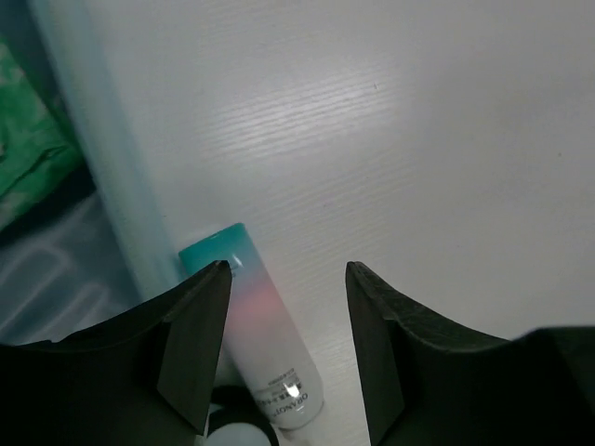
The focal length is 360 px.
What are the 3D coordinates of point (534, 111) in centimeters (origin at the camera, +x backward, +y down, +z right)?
(-30.4, -9.9, 19.7)

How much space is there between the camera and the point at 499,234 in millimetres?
293

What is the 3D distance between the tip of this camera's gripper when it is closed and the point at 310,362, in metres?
0.11

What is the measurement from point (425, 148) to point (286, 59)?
0.13 metres

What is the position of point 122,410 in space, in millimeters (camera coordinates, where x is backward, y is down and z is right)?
(-64, 32, -32)

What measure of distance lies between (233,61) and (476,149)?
0.20 meters

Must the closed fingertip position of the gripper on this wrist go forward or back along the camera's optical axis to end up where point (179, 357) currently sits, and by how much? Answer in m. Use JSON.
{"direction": "back", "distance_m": 0.058}

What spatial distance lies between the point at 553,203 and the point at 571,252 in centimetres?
4.4

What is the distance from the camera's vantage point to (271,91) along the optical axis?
26.5 cm

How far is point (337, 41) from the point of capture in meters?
0.28

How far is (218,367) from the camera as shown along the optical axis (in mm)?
232

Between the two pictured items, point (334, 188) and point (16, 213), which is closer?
point (16, 213)

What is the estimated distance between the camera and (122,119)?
0.24 meters

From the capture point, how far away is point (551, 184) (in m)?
0.30

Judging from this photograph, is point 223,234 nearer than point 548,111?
Yes

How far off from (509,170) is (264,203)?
0.668 ft

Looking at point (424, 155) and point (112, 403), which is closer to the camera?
point (112, 403)

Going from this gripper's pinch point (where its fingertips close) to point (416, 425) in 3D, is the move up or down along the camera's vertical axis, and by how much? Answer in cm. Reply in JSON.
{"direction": "down", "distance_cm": 2.2}

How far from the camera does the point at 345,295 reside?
27.0cm

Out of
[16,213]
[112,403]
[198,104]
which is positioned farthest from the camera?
[198,104]

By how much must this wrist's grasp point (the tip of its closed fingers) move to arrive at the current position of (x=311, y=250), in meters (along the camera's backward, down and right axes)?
(-0.117, 0.000, 0.014)

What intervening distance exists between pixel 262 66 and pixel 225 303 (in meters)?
0.19

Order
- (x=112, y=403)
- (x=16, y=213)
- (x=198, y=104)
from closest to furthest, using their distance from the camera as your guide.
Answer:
(x=112, y=403) < (x=16, y=213) < (x=198, y=104)

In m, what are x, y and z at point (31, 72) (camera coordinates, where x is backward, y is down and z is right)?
(-0.206, -0.090, -0.154)

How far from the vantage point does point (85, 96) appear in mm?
233

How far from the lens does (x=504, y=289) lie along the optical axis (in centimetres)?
29.3

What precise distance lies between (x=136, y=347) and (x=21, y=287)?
197 mm
